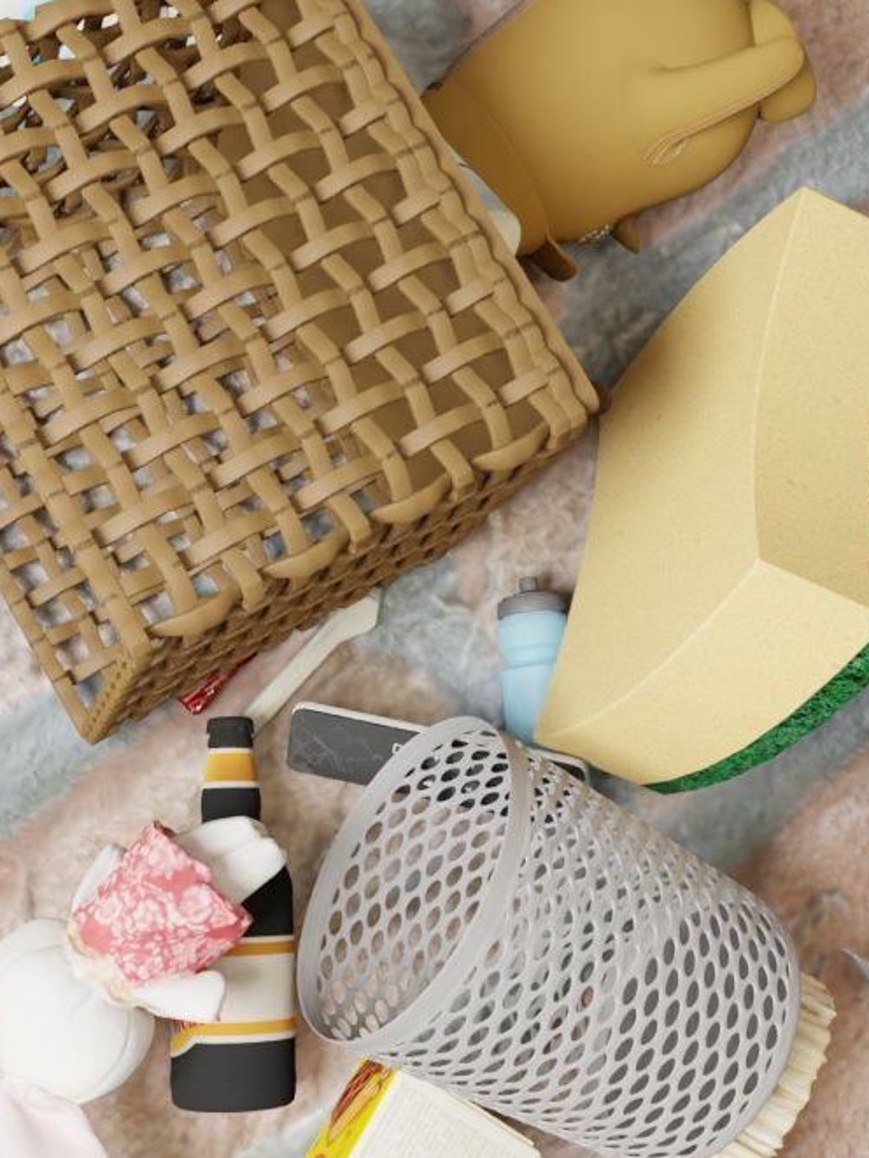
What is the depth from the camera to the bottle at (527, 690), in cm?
83.7
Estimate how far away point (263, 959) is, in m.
0.737
